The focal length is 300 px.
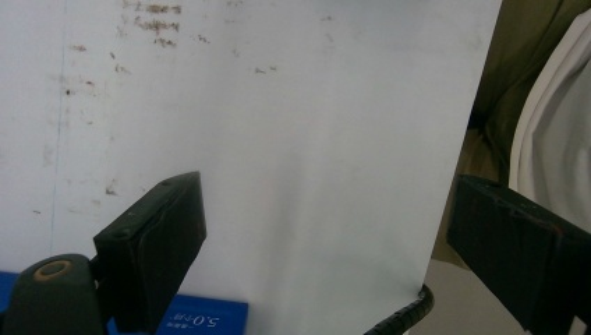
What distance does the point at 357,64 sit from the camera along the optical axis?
8.71 inches

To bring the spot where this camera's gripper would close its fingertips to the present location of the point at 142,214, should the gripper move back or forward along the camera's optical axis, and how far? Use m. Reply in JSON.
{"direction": "back", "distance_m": 0.043}

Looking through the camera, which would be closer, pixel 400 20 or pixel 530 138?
pixel 400 20

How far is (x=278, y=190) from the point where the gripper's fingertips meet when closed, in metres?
0.12

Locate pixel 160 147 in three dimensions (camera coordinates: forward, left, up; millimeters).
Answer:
(224, 100, 15)

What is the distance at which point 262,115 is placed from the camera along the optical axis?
22.4cm

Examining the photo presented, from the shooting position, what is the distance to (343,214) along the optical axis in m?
0.24

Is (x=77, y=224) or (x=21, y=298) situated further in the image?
(x=77, y=224)

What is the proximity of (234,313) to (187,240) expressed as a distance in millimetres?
176

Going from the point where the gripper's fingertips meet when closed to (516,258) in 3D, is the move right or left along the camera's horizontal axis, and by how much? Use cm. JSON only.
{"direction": "right", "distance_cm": 4.1}

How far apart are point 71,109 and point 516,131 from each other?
0.40 metres

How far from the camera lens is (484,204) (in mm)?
79

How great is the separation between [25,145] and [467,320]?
3.673ft

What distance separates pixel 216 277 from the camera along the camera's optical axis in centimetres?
24.2

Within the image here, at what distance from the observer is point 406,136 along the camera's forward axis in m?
0.23

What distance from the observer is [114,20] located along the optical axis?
0.21 metres

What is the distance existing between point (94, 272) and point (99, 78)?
20.1 centimetres

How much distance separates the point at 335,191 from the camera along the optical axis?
9.26 inches

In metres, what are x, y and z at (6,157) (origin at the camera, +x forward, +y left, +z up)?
(0.220, 0.212, 0.008)

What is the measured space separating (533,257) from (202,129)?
20.4cm

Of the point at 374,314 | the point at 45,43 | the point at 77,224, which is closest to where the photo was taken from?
the point at 45,43

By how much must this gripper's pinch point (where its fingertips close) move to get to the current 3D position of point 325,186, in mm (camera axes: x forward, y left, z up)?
(121, -13, -7)

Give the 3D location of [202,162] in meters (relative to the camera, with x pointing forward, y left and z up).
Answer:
(0.227, 0.070, 0.004)

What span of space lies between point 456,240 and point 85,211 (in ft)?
0.82

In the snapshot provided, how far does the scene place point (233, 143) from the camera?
8.89 inches

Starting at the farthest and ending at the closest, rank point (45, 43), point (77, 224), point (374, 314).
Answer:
1. point (374, 314)
2. point (77, 224)
3. point (45, 43)

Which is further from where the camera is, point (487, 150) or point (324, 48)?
point (487, 150)
